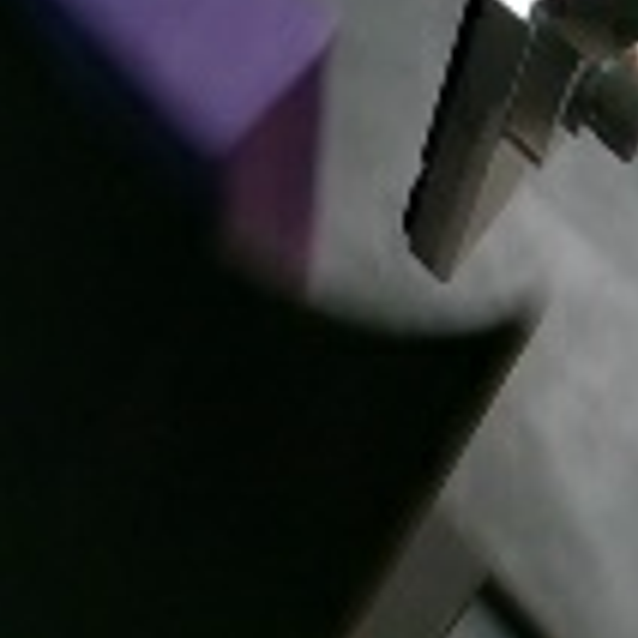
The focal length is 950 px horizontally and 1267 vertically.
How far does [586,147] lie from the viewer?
423 millimetres

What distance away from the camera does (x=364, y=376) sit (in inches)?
4.09

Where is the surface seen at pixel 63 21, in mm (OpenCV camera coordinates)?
(-33, -29, 117)

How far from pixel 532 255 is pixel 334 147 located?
0.08 metres

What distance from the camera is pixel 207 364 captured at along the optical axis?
111 millimetres

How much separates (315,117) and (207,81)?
17mm

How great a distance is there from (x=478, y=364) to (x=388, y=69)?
33.9cm

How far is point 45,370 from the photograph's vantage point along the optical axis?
0.12 metres

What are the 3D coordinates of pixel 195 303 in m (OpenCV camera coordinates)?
(-0.015, -0.001, 0.112)

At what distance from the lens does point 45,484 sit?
119 millimetres

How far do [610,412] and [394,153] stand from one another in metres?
0.11

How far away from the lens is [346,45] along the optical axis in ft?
1.41

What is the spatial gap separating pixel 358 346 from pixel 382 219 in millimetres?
282

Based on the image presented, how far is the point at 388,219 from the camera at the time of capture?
384 mm

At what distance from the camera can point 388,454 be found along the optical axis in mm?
103

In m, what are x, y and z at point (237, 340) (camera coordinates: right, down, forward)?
(-0.009, 0.002, 0.109)

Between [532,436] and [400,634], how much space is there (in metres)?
0.17

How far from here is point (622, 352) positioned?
0.37m
